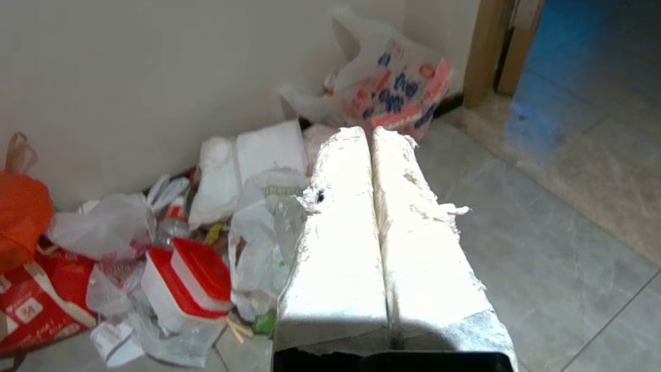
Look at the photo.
Input: How long would a straight line from the spot at pixel 355,115 to the spot at pixel 174,181 be? (Unit: inches)
Output: 17.4
Input: Okay, the spot at pixel 355,115 versus the spot at pixel 596,16: which one's closer to the camera?
Output: spot at pixel 355,115
Input: Depth to the spot at pixel 363,80, please. (Unit: inches)
Output: 38.9
Input: Pick the nearer of the spot at pixel 35,66 and the spot at pixel 174,181.
Output: spot at pixel 35,66
